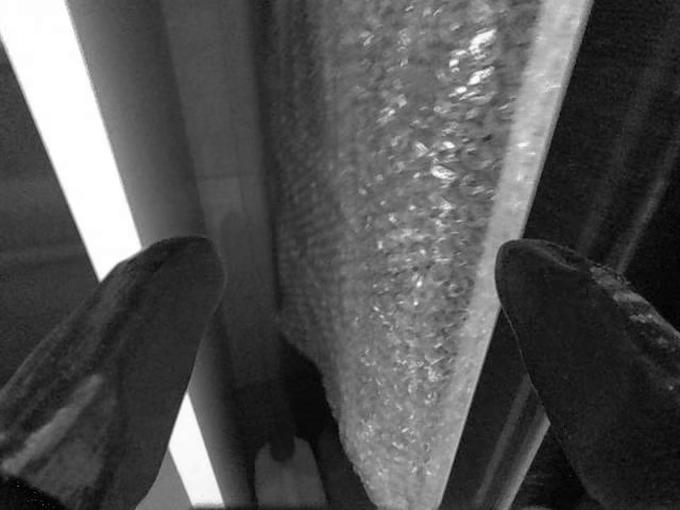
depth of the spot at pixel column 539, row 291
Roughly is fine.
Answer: About 8 cm
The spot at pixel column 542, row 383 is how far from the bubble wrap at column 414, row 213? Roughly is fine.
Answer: About 8 cm
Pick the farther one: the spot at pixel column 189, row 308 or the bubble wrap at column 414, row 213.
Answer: The bubble wrap at column 414, row 213
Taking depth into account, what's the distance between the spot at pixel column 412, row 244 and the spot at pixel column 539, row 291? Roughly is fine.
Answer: About 7 cm
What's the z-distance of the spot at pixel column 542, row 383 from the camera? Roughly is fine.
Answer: About 8 cm
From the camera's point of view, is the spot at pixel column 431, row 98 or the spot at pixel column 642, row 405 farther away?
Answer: The spot at pixel column 431, row 98
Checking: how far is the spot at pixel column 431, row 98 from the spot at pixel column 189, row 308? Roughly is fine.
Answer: About 9 cm
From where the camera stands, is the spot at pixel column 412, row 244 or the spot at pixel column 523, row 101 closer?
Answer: The spot at pixel column 523, row 101
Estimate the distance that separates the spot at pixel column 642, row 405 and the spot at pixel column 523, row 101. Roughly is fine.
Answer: About 8 cm
